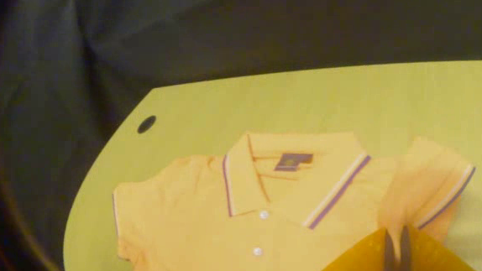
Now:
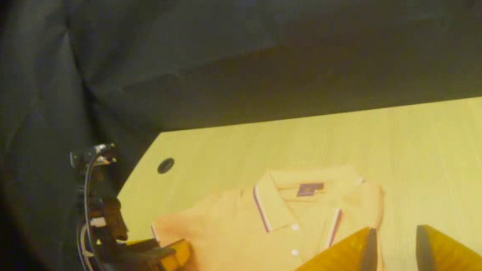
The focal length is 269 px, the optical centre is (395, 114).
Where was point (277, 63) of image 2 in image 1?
[278, 5]
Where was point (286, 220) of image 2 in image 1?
[255, 203]
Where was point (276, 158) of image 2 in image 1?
[263, 119]
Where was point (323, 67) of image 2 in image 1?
[333, 9]
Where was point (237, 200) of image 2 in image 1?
[204, 169]
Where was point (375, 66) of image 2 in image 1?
[398, 10]
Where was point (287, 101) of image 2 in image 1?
[288, 52]
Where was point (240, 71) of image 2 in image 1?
[236, 16]
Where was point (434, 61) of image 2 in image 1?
[473, 8]
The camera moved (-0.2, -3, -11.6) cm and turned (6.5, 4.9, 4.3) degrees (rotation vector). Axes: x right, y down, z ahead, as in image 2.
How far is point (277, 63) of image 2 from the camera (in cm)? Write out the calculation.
Same point in image 1: (278, 5)
Lens distortion: too large to triangulate
Estimated depth ≈ 51.0 cm
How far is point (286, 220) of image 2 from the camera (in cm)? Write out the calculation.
Same point in image 1: (255, 203)
Lens distortion: too large to triangulate
Estimated depth ≈ 32.7 cm
